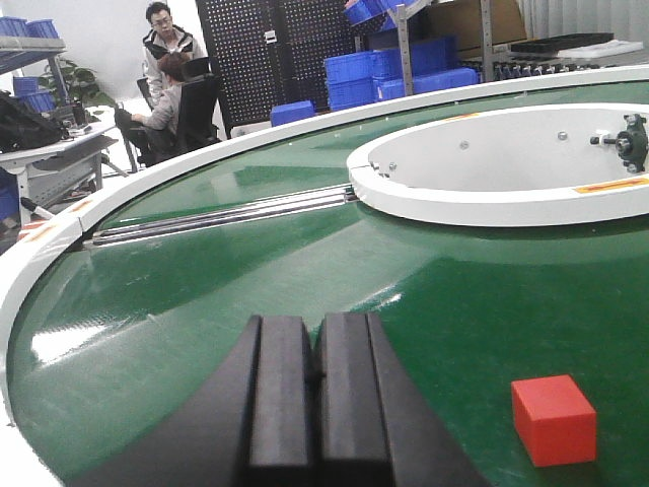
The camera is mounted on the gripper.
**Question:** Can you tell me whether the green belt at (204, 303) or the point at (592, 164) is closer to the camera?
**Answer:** the green belt at (204, 303)

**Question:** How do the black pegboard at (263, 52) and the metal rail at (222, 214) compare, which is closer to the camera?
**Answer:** the metal rail

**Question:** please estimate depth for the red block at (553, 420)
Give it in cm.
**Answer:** 28.3 centimeters

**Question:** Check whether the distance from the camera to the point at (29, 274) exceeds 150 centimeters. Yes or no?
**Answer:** no

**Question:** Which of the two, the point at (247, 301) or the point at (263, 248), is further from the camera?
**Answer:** the point at (263, 248)

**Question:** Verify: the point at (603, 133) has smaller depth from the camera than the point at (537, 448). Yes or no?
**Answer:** no

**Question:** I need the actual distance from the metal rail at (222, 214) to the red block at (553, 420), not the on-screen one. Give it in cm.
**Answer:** 69.1 centimeters

